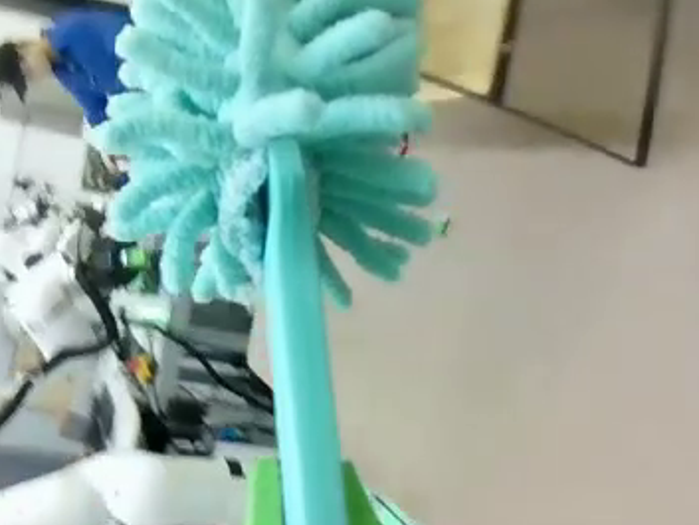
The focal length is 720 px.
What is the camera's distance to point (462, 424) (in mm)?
675

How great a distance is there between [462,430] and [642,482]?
23.0cm

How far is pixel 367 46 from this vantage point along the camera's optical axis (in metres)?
0.15

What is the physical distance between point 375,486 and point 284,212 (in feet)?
2.33

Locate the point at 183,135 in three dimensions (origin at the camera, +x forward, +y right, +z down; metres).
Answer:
(0.156, -0.037, -0.029)

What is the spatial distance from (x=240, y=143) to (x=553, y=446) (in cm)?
48.6

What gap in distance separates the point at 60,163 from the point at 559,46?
5946mm

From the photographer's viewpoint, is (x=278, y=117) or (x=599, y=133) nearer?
(x=278, y=117)

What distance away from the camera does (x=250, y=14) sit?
15.0 centimetres

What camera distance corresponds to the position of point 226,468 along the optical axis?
1.05 m

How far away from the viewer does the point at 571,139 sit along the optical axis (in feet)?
1.99

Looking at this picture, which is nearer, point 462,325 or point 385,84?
point 385,84

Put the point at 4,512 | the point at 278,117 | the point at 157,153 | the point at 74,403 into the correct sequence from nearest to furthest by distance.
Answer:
1. the point at 278,117
2. the point at 157,153
3. the point at 4,512
4. the point at 74,403

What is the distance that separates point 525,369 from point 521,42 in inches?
13.21

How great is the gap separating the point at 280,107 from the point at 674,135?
45.4 centimetres

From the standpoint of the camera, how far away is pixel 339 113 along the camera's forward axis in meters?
0.15

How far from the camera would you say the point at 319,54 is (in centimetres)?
15.3

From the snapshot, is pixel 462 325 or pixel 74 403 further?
pixel 74 403

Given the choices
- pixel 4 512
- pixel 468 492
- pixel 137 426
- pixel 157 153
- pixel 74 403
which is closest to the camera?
pixel 157 153

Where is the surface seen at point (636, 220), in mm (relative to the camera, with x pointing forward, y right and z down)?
(527, 225, -35)

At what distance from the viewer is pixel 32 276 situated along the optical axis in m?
1.13

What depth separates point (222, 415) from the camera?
2.58 m

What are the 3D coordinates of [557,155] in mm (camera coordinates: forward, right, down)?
(628, 190, -98)
